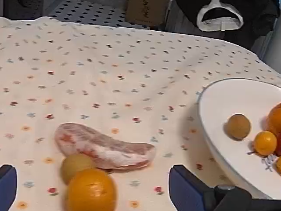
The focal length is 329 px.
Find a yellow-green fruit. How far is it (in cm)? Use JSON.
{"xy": [76, 165], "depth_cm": 24.5}
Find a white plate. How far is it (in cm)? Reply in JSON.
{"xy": [220, 103], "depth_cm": 33.8}
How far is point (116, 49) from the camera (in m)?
0.468
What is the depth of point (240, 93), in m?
0.357
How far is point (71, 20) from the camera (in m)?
2.363
